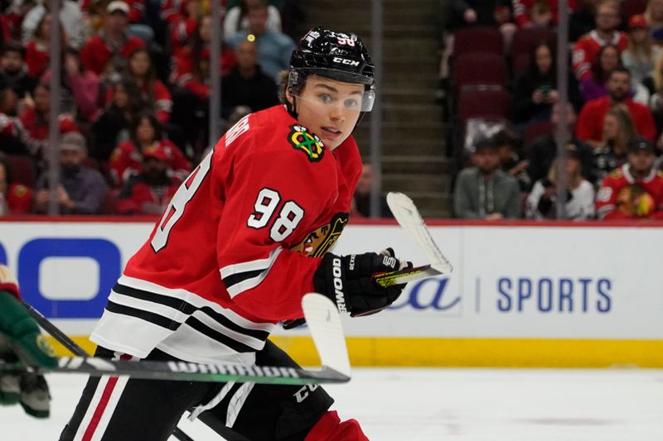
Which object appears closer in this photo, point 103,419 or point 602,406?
point 103,419

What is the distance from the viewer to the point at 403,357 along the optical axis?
10.7m

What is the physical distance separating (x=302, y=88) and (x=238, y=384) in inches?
25.3

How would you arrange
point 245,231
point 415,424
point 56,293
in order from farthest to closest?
point 56,293 → point 415,424 → point 245,231

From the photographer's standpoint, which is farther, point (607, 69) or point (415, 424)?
point (607, 69)

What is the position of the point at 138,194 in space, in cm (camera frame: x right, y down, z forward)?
(-94, -13, 1107)

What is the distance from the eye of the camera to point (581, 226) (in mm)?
10812

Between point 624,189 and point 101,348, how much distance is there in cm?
705

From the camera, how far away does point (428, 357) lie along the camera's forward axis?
10719mm

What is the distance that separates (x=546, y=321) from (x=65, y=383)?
2.59m

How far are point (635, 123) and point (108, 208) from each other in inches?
106

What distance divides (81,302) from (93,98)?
166cm

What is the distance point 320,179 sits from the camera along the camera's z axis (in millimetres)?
3973

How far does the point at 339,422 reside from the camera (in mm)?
4711

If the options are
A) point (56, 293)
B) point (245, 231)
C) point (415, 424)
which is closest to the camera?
point (245, 231)

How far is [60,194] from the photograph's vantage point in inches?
424

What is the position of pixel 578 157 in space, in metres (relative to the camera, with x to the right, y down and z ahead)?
(1.20, -0.31, 11.03)

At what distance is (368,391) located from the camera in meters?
9.20

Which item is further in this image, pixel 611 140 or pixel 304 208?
pixel 611 140

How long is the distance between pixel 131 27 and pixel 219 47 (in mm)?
1670

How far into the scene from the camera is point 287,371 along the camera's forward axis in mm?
3797

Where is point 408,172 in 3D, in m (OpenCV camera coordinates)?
(0.43, -0.27, 12.64)

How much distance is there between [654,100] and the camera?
11570 millimetres
